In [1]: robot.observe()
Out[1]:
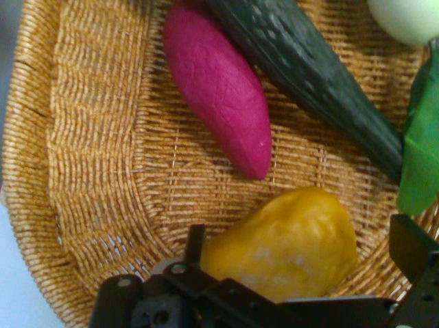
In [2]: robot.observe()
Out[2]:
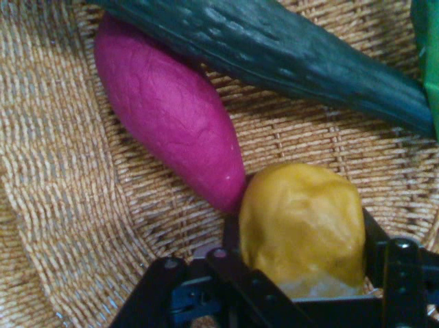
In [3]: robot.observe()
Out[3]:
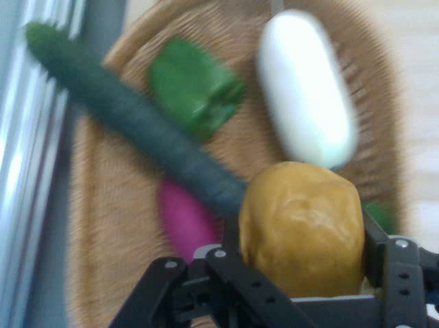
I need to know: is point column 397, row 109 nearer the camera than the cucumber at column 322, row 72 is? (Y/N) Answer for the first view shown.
N
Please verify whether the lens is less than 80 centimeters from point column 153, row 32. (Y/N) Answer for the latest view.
Y
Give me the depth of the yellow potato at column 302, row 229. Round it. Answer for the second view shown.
16 centimeters
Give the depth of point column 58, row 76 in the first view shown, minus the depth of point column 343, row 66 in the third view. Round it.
-14 centimeters
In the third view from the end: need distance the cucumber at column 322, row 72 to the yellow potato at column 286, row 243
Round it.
9 centimeters
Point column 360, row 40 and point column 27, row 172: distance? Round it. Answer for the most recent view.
35 centimeters
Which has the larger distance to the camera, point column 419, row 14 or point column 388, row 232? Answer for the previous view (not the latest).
point column 388, row 232
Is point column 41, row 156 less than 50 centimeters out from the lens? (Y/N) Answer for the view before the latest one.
Y
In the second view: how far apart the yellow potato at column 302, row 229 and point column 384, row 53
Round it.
11 centimeters
